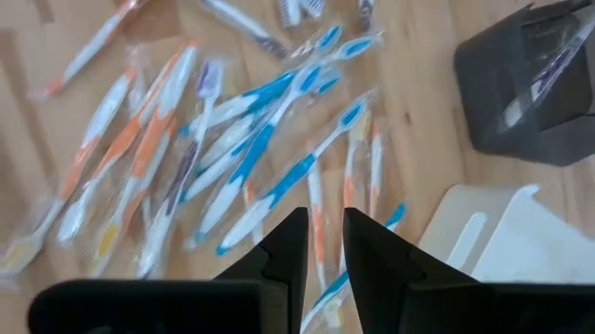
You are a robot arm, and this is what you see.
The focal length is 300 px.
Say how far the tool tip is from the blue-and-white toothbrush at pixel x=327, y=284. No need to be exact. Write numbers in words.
twenty-one centimetres
